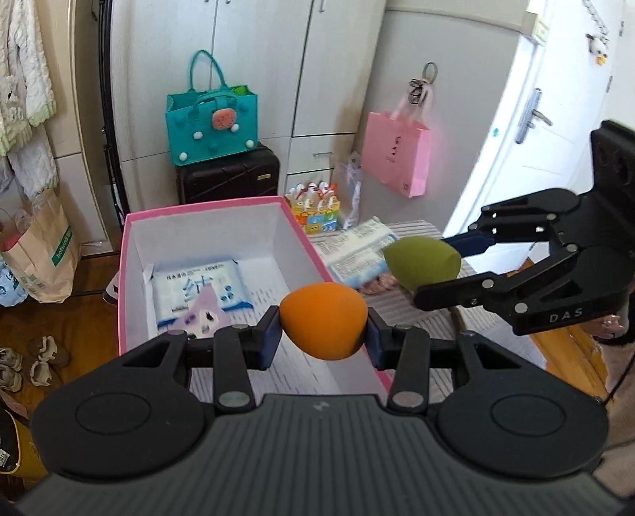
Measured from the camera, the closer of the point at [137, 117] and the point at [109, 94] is the point at [109, 94].
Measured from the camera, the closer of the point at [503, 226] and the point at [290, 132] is the point at [503, 226].
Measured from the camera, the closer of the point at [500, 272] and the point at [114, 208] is the point at [114, 208].
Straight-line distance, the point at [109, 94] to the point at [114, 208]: 65.2cm.
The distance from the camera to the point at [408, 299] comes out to 43.5cm.
